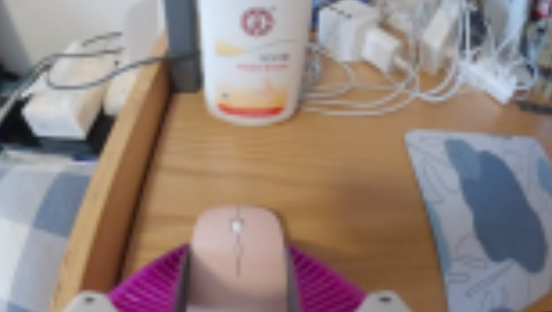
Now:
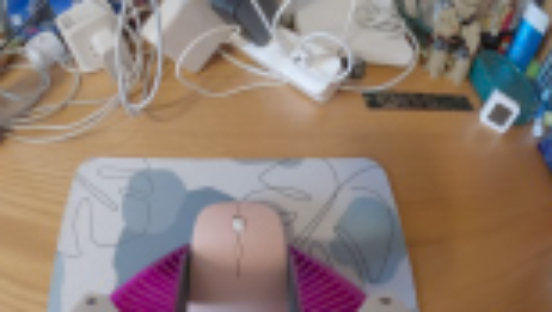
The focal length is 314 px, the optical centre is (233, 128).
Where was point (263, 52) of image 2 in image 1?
[475, 66]
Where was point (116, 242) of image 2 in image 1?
[457, 188]
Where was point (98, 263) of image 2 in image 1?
[456, 204]
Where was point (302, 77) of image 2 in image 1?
[500, 85]
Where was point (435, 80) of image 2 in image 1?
[537, 95]
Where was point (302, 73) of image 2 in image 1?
[500, 83]
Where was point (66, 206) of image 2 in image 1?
[411, 167]
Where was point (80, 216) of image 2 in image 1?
[428, 173]
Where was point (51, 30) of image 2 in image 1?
hidden
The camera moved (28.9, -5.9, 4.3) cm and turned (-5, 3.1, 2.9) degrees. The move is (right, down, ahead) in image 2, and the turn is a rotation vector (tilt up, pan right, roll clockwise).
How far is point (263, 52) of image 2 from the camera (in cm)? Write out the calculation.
Same point in image 1: (475, 66)
Lens distortion: too large to triangulate
Depth by eye ~ 30.4 cm
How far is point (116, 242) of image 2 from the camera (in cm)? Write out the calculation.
Same point in image 1: (457, 188)
Lens distortion: too large to triangulate
Depth by eye ~ 20.8 cm
